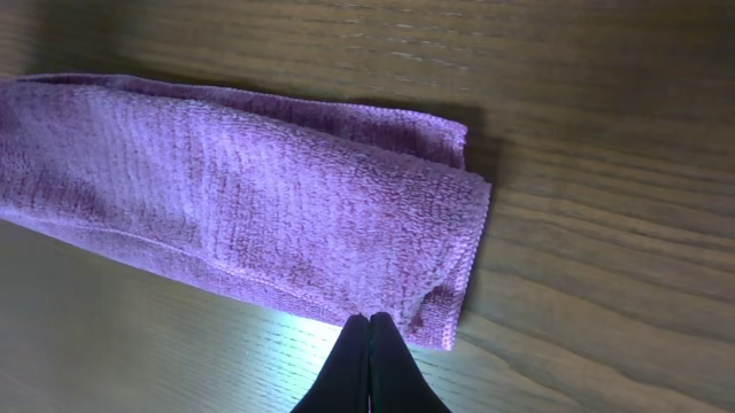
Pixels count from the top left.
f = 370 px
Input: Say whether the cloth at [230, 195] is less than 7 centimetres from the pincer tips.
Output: No.
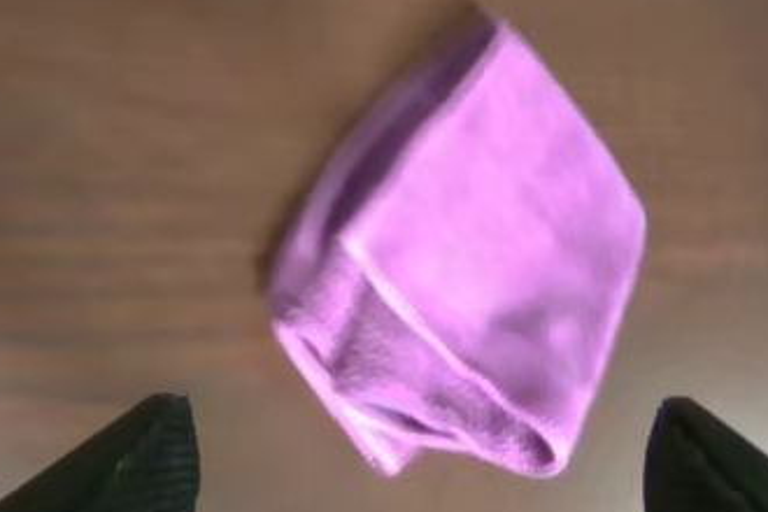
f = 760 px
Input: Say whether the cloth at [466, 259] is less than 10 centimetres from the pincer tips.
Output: No.
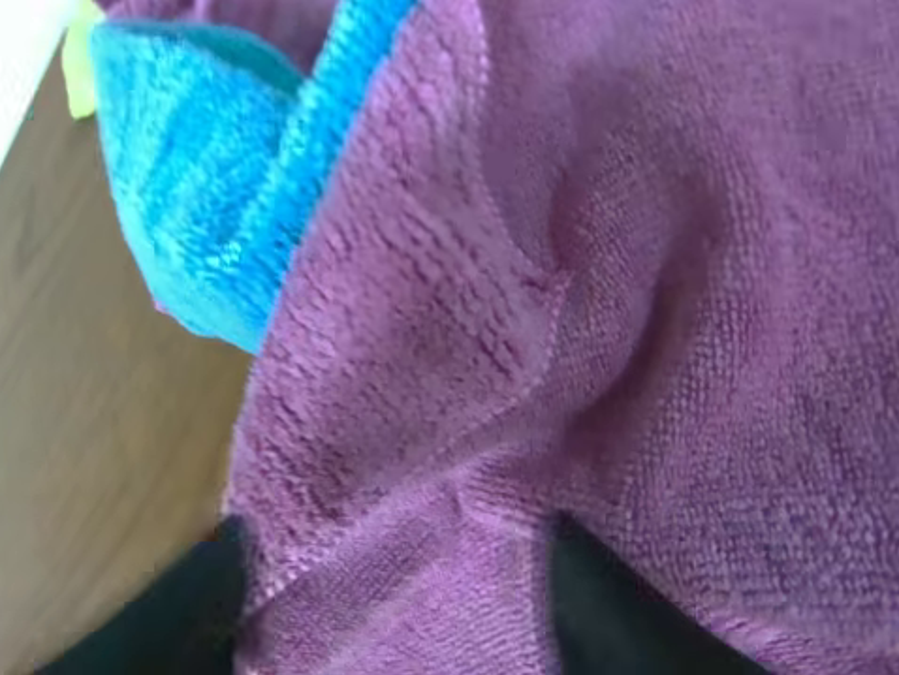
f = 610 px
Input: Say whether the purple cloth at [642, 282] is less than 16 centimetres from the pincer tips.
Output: Yes.
